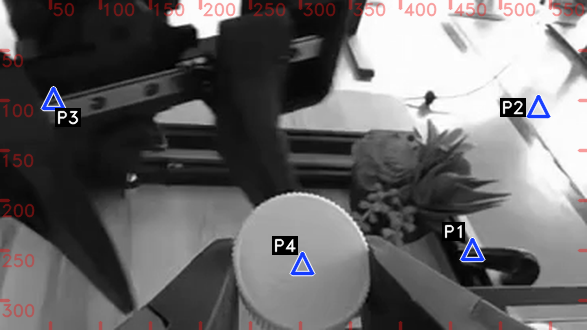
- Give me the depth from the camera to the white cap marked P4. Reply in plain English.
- In camera coordinates, the white cap marked P4 has a depth of 3.7 inches.
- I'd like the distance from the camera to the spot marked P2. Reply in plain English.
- The spot marked P2 sits 101.7 inches from the camera.
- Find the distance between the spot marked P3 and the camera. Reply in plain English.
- The spot marked P3 has a depth from the camera of 6.6 inches.
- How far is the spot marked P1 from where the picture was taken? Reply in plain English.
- Looking through the camera, the spot marked P1 is about 19.9 inches away.
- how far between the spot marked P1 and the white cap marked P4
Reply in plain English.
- Measured in 3D, the distance from the spot marked P1 to the white cap marked P4 is 17.6 inches.
